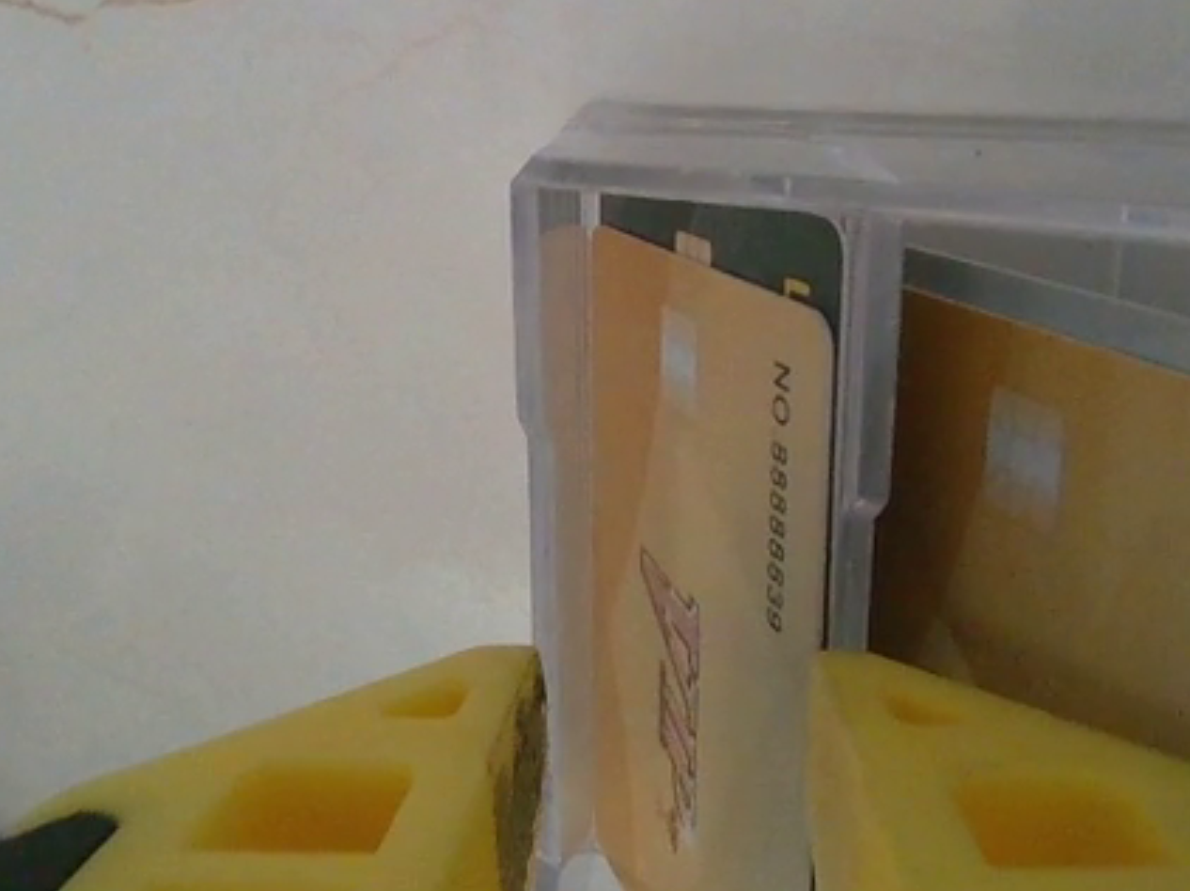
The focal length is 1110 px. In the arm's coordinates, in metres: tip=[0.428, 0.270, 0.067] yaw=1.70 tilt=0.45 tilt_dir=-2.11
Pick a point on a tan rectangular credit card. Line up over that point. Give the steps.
Tan rectangular credit card: pixel (1120, 539)
Where the gripper would land: (707, 653)
Gap right in the image: about 0.034 m
Gap up in the image: about 0.019 m
Image right, in the arm's axes = (cos(yaw), sin(yaw)) = (cos(1.70), sin(1.70)) = (-0.129, 0.992)
Image up, in the arm's axes = (-sin(yaw), cos(yaw)) = (-0.992, -0.129)
Move = gap right * image right + gap up * image up = 0.034 * (-0.129, 0.992) + 0.019 * (-0.992, -0.129) = (-0.023, 0.031) m
New position = tip + move = (0.428, 0.270) + (-0.023, 0.031) = (0.405, 0.301) m
Length of the move = sqrt((-0.023)^2 + 0.031^2) = 0.039 m
Lined up before moving (within 0.02 m)? 0.039 >= 0.02, so no
